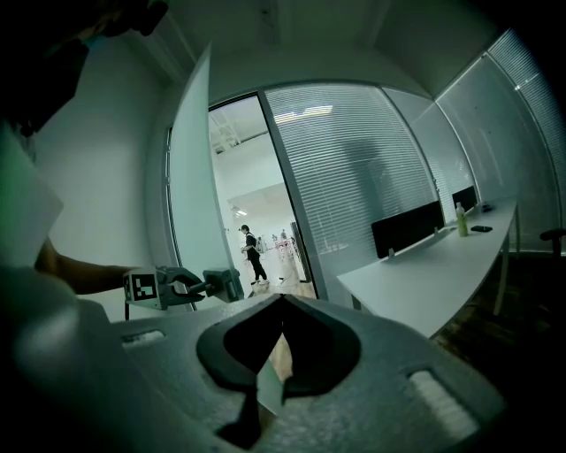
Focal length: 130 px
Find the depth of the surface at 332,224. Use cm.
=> 78.3
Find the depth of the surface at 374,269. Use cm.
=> 65.7
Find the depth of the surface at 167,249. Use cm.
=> 76.8
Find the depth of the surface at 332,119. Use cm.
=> 82.4
